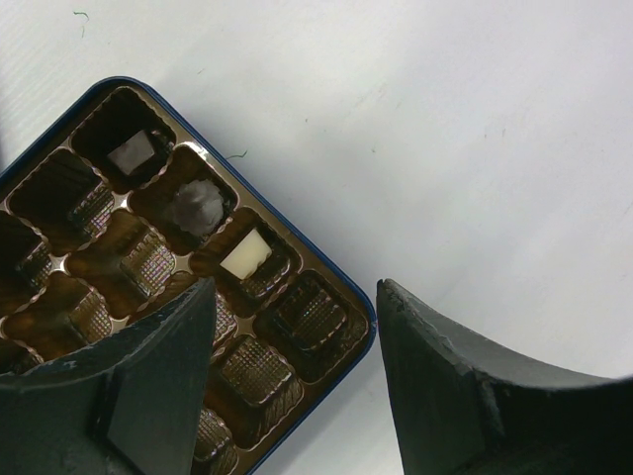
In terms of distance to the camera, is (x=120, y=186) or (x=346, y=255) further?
(x=346, y=255)

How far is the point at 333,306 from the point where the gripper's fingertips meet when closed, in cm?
9.4

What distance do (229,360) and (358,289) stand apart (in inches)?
3.60

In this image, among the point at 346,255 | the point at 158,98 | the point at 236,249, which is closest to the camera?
the point at 158,98

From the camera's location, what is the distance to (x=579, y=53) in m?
0.269

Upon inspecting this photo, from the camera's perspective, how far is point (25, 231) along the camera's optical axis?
0.223 m

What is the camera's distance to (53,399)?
50mm

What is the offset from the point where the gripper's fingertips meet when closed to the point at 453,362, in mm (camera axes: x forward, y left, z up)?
(-70, -33, -6)

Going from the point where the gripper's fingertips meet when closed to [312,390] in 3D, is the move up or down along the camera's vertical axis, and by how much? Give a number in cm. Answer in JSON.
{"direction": "down", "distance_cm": 5.3}

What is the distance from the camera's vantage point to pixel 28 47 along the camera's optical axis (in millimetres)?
260

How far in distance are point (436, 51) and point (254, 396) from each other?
23.3 cm

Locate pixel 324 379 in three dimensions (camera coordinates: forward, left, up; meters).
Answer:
(0.196, -0.004, -0.065)

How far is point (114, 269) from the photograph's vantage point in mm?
237

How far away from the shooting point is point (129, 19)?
0.865ft

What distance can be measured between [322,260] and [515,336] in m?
0.135

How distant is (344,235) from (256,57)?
0.402 feet

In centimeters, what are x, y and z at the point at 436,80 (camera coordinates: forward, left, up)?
(26.5, -7.4, 9.6)

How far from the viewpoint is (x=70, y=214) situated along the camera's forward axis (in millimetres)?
246

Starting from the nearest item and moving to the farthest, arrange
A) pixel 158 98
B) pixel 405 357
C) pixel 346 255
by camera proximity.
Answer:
1. pixel 405 357
2. pixel 158 98
3. pixel 346 255

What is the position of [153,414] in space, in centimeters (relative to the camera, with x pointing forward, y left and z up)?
(8.5, 3.3, -3.6)

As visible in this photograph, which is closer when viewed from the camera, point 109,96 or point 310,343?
point 109,96

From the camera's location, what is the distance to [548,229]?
0.259m

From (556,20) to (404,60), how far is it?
9.9cm

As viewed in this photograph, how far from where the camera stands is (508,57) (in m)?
0.267

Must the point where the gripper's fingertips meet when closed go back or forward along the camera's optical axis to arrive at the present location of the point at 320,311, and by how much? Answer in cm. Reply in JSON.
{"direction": "forward", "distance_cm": 9.1}

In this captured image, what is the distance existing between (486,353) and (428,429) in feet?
0.072
